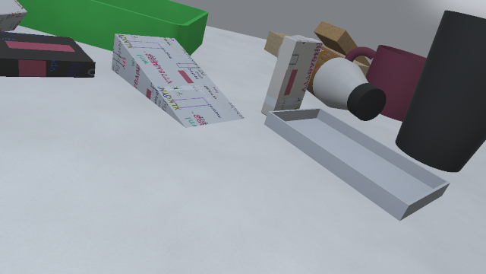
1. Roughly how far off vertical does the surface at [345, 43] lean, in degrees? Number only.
1
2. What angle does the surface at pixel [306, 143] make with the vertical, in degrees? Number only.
1
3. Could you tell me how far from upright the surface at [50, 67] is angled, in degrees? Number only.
0
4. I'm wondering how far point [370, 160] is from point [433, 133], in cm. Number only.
6
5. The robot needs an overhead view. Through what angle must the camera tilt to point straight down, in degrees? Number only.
65
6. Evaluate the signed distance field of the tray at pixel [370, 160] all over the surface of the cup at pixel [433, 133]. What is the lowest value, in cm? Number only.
4
